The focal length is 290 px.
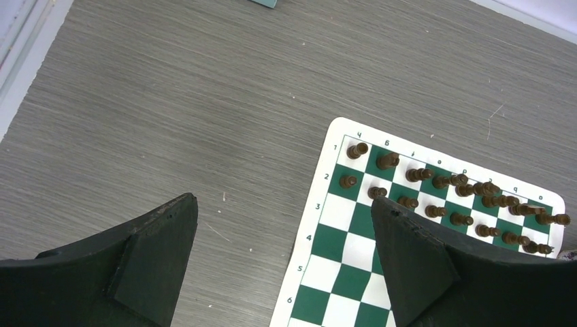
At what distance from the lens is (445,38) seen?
396 mm

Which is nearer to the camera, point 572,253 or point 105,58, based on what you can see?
point 105,58

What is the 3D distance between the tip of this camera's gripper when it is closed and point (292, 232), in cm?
19.8

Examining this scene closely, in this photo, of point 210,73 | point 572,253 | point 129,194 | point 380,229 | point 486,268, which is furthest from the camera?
point 572,253

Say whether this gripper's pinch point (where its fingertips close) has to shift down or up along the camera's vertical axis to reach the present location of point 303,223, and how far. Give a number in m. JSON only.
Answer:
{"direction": "down", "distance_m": 0.049}

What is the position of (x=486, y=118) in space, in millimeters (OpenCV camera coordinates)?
(265, -62, 389)

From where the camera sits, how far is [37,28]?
0.337 metres

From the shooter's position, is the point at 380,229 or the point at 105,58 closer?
the point at 380,229

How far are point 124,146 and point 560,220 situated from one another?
521mm

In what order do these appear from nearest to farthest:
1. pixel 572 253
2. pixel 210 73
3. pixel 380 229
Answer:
pixel 380 229 < pixel 210 73 < pixel 572 253

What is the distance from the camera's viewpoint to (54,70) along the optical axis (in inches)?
12.92

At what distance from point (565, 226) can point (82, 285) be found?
0.522 m

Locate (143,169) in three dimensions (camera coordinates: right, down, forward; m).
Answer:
(-0.161, 0.004, 0.327)

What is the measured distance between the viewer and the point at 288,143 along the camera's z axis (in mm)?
351

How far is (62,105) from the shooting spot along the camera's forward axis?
324mm

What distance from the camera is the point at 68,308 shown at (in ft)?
0.206

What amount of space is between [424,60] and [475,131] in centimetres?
11.4

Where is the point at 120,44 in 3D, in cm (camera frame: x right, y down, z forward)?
(-19.7, -14.1, 34.1)

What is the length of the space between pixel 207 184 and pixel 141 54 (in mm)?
173

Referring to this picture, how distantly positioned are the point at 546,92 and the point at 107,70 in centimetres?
57.3

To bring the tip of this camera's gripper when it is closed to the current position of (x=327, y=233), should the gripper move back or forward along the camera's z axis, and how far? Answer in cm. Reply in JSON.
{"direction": "forward", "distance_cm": 19.3}

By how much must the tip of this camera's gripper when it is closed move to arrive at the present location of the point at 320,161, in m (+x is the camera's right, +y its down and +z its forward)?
(0.041, -0.022, 0.203)

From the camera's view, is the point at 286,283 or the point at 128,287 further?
the point at 286,283

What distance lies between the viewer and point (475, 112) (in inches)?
15.28

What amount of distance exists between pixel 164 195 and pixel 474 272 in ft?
1.038

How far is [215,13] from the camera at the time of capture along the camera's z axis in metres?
0.360

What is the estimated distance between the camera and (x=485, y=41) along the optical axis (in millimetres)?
404
